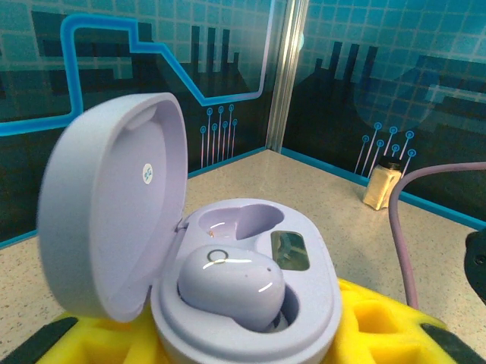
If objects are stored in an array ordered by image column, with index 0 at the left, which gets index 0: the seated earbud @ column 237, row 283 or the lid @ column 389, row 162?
the seated earbud
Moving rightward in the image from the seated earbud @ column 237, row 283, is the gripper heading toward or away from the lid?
toward
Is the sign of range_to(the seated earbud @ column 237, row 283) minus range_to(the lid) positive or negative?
negative
